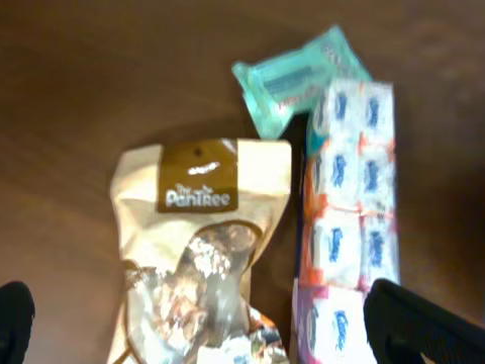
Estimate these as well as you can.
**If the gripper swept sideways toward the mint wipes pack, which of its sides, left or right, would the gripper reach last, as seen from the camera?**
right

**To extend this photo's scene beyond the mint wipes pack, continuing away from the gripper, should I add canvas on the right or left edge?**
right

